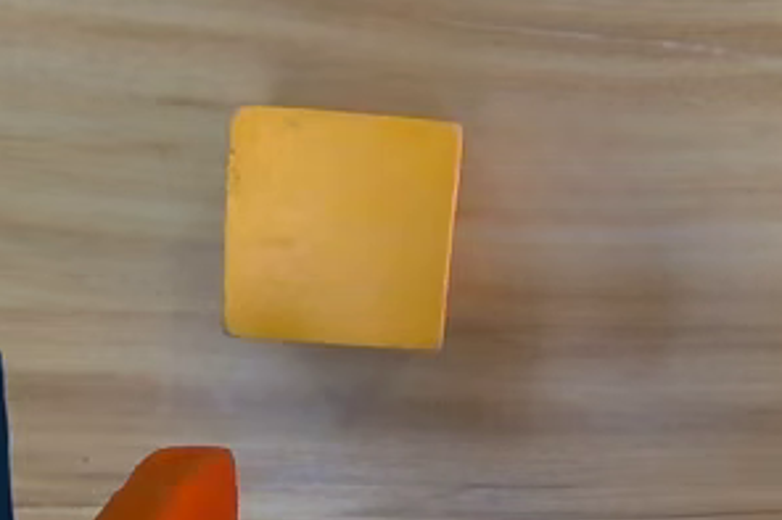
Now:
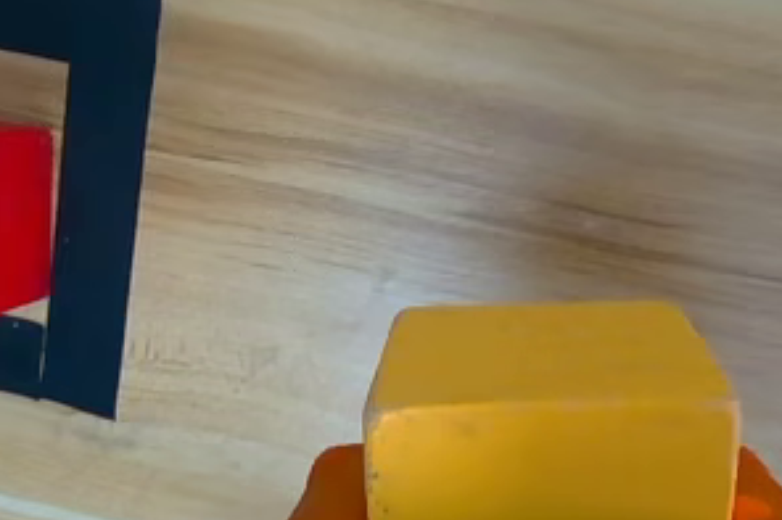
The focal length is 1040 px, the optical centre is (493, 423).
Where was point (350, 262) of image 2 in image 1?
out of view
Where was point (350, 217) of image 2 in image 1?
out of view
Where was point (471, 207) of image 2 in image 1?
[365, 504]
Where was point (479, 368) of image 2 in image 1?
out of view
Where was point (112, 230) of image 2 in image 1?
out of view
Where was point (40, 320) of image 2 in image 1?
out of view
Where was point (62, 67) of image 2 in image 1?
out of view
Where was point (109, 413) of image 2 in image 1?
out of view
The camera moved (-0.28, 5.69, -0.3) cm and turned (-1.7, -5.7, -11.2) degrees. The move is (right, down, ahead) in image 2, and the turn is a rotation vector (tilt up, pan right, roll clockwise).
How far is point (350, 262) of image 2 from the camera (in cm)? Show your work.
Same point in image 1: out of view, so can't triangulate
Depth ≈ 24.3 cm
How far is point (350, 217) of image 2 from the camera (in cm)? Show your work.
Same point in image 1: out of view, so can't triangulate
Depth ≈ 24.0 cm
